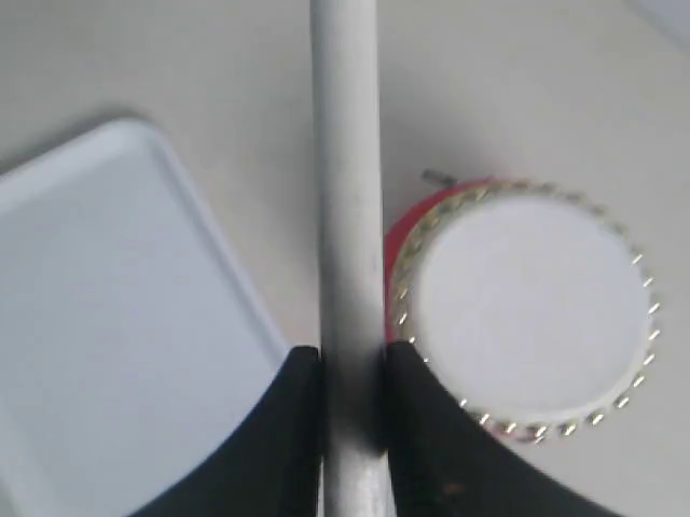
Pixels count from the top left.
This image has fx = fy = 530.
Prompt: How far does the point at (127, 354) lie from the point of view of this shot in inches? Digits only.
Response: 13.4

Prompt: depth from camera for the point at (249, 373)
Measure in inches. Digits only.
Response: 13.4

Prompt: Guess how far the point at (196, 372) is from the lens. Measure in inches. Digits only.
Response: 13.4

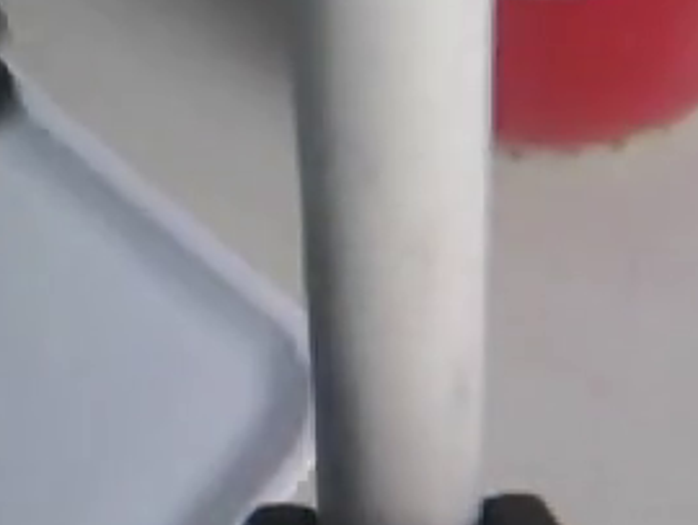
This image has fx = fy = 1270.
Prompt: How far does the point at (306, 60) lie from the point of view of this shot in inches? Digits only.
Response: 3.5

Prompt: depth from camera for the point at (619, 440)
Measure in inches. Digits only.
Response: 12.4

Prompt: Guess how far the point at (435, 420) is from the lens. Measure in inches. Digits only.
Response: 3.9

